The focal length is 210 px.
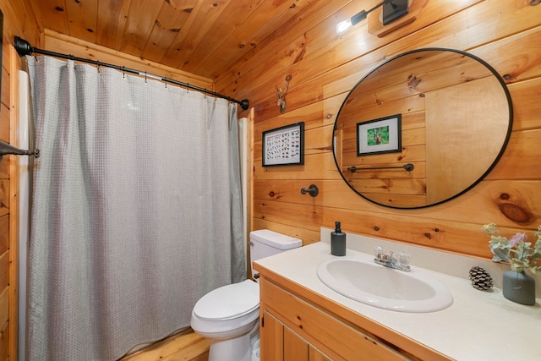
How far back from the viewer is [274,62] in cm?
167

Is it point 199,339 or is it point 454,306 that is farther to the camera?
point 199,339

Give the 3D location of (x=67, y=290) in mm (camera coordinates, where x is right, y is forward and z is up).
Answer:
(-1140, 1188, -616)

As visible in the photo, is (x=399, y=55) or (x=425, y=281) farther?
(x=399, y=55)

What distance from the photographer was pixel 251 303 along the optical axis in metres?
1.25

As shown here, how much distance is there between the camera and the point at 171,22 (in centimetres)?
152

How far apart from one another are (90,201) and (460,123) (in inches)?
76.4

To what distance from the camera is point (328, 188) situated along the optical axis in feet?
4.27

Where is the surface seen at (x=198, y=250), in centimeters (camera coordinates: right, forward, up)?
(-56, 165, -55)

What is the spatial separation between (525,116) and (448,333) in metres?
0.76

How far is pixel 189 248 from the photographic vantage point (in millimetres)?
1617

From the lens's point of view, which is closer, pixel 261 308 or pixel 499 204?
pixel 499 204

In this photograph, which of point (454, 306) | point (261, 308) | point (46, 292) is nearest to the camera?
point (454, 306)

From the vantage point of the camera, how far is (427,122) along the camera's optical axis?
3.05ft

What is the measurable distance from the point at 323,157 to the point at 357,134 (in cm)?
25

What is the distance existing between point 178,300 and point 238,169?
1129mm

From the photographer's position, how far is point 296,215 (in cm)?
151

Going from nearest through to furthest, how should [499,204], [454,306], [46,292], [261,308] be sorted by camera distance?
1. [454,306]
2. [499,204]
3. [261,308]
4. [46,292]

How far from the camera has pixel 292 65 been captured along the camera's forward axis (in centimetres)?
152

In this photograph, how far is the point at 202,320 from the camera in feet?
3.74

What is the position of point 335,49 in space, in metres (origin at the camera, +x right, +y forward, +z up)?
(0.38, 1.26, 0.78)

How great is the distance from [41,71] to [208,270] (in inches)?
64.2

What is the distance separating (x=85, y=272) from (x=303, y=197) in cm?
141
